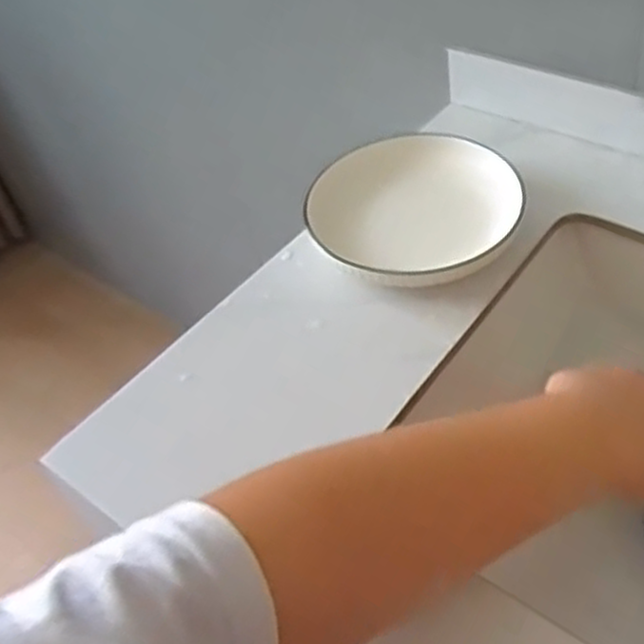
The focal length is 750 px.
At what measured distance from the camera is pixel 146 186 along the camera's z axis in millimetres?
2082

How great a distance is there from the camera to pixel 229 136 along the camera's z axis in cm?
220.1

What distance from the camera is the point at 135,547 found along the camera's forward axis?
1.065 feet

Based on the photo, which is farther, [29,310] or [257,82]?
[257,82]

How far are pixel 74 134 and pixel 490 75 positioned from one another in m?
1.465

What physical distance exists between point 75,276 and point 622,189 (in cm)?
166.2

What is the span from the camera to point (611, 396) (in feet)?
1.272

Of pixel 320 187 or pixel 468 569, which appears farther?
pixel 320 187

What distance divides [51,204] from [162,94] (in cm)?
40.3

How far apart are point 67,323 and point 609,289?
166.0 centimetres

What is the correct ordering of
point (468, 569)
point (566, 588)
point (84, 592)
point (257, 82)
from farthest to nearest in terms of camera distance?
1. point (257, 82)
2. point (566, 588)
3. point (468, 569)
4. point (84, 592)

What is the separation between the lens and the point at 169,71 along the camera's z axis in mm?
2028

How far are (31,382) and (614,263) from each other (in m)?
1.684

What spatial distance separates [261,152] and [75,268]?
0.623 metres

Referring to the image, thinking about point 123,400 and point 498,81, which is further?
point 498,81

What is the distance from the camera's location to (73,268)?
2.014 m

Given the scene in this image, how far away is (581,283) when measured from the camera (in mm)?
614

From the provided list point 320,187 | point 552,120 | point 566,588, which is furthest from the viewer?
point 552,120

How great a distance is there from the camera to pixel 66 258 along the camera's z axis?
6.592 ft

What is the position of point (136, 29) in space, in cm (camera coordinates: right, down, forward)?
(-47.7, -75.3, 191.3)

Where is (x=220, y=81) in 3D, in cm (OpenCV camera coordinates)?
(-29.9, -70.7, 217.1)

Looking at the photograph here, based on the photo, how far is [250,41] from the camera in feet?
7.242

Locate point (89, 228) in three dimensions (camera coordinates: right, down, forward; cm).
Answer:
(-59.6, -25.1, 201.9)
